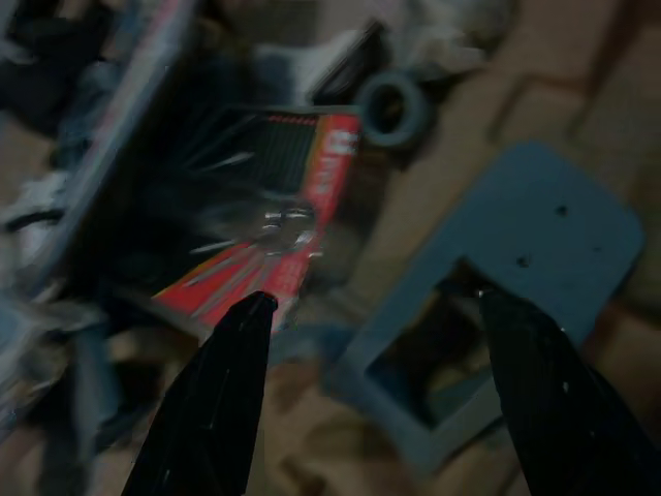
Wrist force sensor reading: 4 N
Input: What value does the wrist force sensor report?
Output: It reports 4 N.
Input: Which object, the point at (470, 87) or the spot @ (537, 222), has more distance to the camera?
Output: the point at (470, 87)
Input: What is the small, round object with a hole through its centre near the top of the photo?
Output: It is a grey-blue ring.
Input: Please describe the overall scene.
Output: The photo is dim and blurry, showing a cluttered collection of objects on a brownish surface. Two dark gripper fingers extend upward from the bottom edge. Between and beyond them lie a flat blue-grey piece with a large opening, a red and black package, and various items crowded along the left side.
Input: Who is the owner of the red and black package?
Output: The photo cannot show that.
